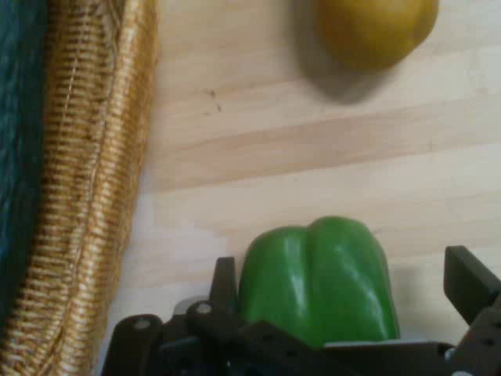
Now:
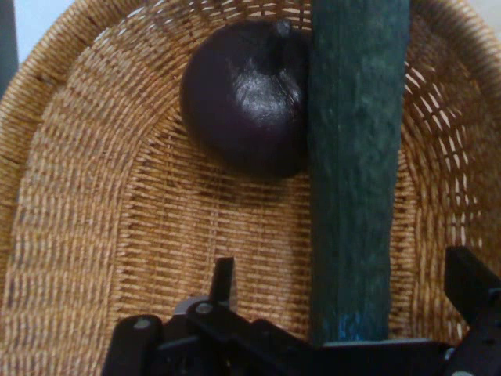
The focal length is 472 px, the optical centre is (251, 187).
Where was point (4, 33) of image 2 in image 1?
out of view
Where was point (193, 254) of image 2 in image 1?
out of view
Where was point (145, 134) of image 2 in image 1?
out of view
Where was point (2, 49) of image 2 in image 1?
out of view
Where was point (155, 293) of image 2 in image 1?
out of view
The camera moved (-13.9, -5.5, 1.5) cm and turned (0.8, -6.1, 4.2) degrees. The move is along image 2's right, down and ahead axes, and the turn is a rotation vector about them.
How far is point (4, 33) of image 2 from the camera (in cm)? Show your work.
Match in image 1: out of view, so can't triangulate
Estimated depth ≈ 33.9 cm
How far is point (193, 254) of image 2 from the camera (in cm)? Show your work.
Match in image 1: out of view, so can't triangulate
Estimated depth ≈ 27.1 cm
